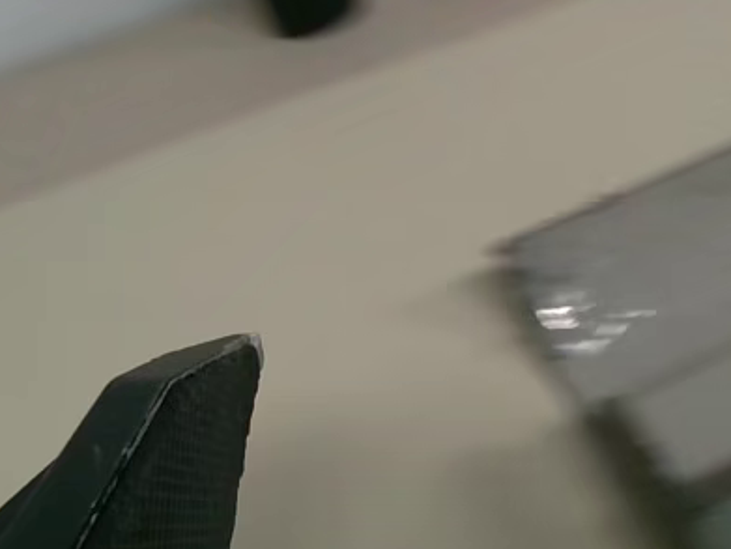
**Looking at this photo, is the surface at (133, 452) or the surface at (429, 316) farther from where the picture was taken?**
the surface at (429, 316)

**From where this photo was taken, how far away is the surface at (511, 366)? Report lengths in inches. Round it.**
around 8 in

**What's farther from the viewpoint: the surface at (610, 529) or the surface at (215, 467)?**
the surface at (610, 529)

**Estimate the distance between the camera and the surface at (98, 411). Report lengths in inches. Round it.**
around 3 in

**What distance separates the surface at (131, 430) from the camera? Report lengths in inches. Round it.**
around 3 in

**Give an estimate of the distance between the surface at (131, 430) and the surface at (511, 366). Report lengths in inches. Round it.**
around 6 in

